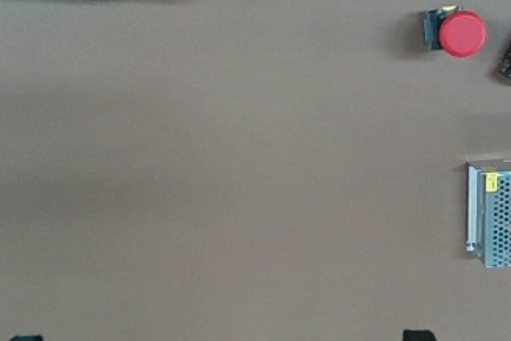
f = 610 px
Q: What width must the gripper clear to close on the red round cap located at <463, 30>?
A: 3.8cm
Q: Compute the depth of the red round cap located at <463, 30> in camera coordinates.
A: 50.1cm
